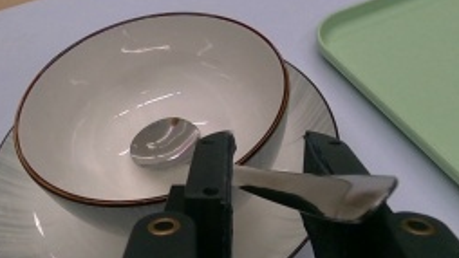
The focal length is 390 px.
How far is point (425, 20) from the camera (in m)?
0.291
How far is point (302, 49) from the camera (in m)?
0.286
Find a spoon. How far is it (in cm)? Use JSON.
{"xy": [161, 147], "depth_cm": 20.7}
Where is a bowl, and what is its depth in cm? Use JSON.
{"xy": [188, 65], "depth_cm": 20.7}
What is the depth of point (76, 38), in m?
0.329
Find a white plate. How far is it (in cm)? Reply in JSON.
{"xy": [51, 244], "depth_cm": 18.5}
